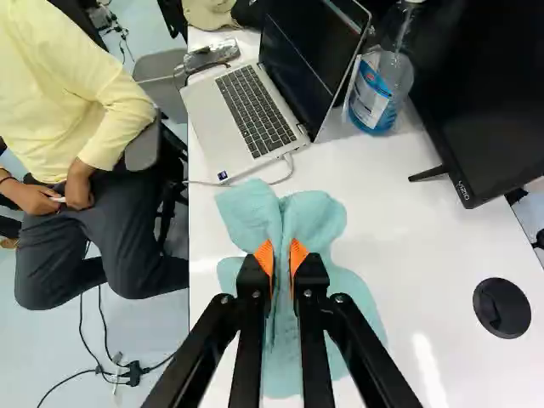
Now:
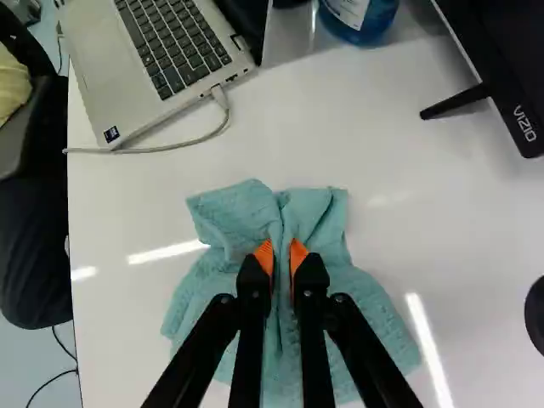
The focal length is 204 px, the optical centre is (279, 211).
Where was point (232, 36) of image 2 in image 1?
[297, 124]
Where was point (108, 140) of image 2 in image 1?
[220, 179]
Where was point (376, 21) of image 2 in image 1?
[383, 126]
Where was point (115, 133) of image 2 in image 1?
[224, 175]
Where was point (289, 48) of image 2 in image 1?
[330, 133]
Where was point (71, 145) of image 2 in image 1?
[192, 179]
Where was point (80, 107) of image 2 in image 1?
[201, 158]
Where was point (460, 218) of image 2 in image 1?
[431, 241]
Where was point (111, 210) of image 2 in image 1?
[219, 220]
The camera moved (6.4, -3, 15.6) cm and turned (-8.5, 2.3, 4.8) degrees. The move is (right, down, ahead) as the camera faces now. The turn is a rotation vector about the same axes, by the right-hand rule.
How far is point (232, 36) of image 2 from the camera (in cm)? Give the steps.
Match in image 1: (297, 124)
Lens distortion: small
Corrected for the turn = (297, 124) rotated by (8.5, -2.3, -4.8) degrees = (281, 85)
Parallax in x = 281 - 232 = 49 px
Pixels from centre = 281 - 279 = 2 px
Depth = (focal length * move right - pixels from centre * move ahead) / parallax = (204 * 6.4 - 2 * 15.6) / 49 = (1305.6 - 31.2) / 49 = 1274.4 / 49 = 26.0 cm
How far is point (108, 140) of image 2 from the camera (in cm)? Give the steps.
Match in image 1: (220, 179)
Lens distortion: small
Corrected for the turn = (220, 179) rotated by (8.5, -2.3, -4.8) degrees = (205, 152)
Parallax in x = 205 - 108 = 97 px
Pixels from centre = 205 - 279 = -74 px
Depth = (focal length * move right - pixels from centre * move ahead) / parallax = (204 * 6.4 - (-74) * 15.6) / 97 = (1305.6 - (-1154.4)) / 97 = 2460 / 97 = 25.4 cm
